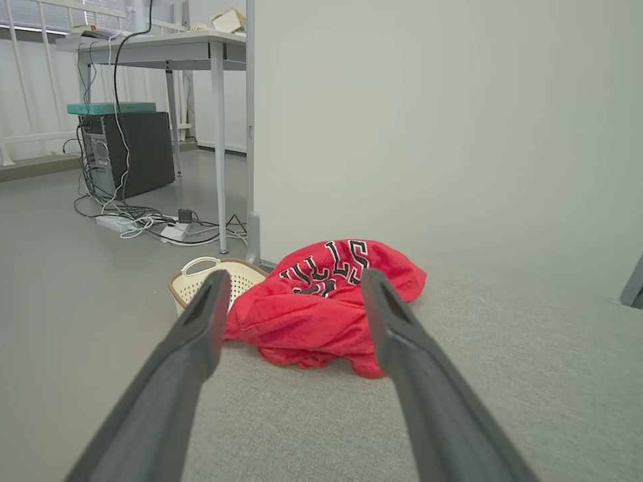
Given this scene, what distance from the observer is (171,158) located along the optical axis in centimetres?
230.3

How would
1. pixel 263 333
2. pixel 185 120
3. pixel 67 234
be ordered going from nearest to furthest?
pixel 263 333 < pixel 67 234 < pixel 185 120

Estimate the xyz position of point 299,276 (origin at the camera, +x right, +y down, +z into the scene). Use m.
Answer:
(-0.026, 0.042, 0.383)

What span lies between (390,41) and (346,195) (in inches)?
14.52

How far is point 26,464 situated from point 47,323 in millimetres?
472

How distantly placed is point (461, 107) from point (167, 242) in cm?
125.5

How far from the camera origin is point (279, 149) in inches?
37.55

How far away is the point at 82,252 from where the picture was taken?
1289 millimetres

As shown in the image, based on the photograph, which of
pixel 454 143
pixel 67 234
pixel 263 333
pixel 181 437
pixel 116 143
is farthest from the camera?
pixel 116 143

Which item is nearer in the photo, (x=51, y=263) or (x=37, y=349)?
(x=37, y=349)

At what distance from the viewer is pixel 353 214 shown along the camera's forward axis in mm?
922

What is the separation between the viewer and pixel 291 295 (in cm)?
29.9

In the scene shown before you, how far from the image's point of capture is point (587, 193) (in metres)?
0.69

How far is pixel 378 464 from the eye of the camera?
217 millimetres

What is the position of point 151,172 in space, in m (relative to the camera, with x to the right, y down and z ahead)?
(-1.103, -0.448, 2.089)

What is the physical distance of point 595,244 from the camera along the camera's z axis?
0.71 m

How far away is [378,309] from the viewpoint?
86 millimetres

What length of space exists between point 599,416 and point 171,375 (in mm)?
338

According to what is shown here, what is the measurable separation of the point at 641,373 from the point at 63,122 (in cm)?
347.1

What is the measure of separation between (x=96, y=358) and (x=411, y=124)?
3.174ft

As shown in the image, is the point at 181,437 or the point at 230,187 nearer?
the point at 181,437

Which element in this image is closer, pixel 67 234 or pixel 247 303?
pixel 247 303

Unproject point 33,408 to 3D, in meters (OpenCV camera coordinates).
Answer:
(-0.623, 0.362, 0.639)
